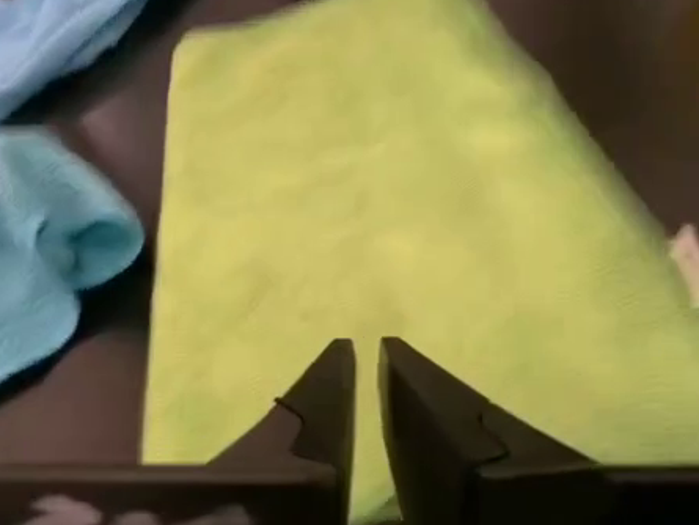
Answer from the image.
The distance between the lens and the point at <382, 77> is 27.7 cm.
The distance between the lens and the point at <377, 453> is 16.9 cm.
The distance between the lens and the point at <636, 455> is 15.0 cm.
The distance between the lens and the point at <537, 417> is 16.3 cm.
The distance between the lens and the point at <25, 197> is 22.0 cm.
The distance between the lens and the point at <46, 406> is 22.0 cm.
